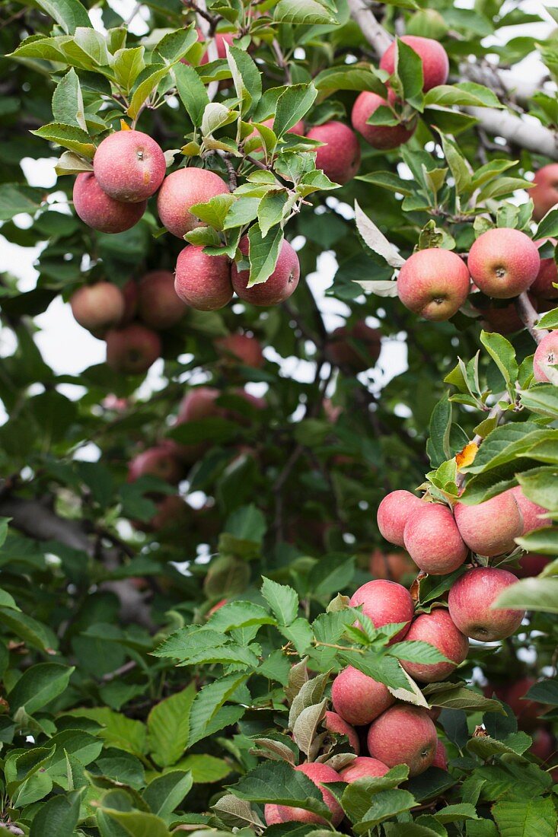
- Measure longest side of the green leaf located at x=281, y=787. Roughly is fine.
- Around 0.1 meters, longest side.
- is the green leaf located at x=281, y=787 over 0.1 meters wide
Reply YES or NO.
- NO
